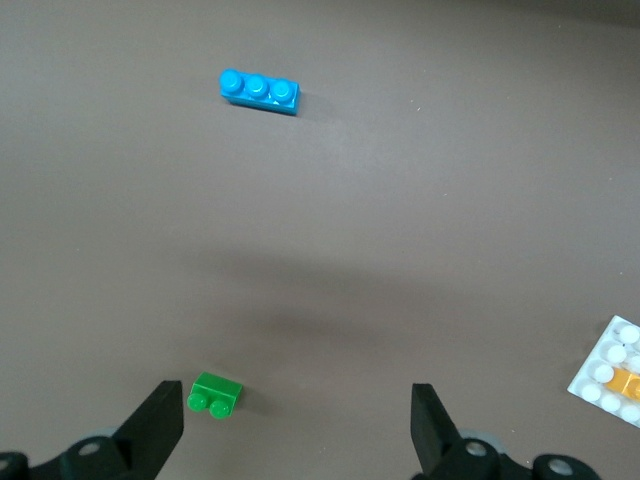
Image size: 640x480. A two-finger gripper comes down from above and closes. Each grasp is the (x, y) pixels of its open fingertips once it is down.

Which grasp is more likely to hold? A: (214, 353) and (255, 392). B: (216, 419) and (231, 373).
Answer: B

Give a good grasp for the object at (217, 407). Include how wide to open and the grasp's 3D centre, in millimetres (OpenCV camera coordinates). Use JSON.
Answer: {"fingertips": [[195, 373], [238, 410]], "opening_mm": 80, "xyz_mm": [-150, 208, 545]}

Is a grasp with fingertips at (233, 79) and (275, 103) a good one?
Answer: No

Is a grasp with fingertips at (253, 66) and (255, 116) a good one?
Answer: Yes

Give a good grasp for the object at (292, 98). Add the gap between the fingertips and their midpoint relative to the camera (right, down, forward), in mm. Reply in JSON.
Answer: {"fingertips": [[258, 113], [264, 71]], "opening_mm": 52, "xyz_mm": [-78, -192, 490]}

